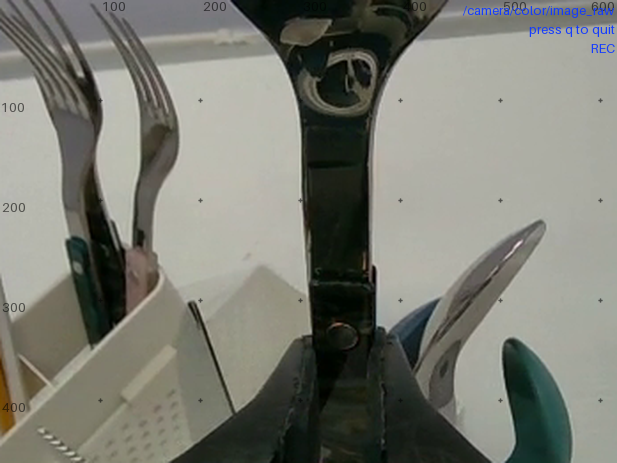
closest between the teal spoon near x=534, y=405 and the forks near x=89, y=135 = teal spoon
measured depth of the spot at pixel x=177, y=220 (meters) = 0.492
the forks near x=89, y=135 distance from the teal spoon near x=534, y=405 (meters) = 0.201
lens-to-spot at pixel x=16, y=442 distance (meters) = 0.273
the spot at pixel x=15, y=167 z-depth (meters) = 0.550
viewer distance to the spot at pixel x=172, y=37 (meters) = 0.620
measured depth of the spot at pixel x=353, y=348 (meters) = 0.130
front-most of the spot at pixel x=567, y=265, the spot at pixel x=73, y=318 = spot at pixel x=73, y=318
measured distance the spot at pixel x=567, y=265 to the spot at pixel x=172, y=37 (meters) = 0.388
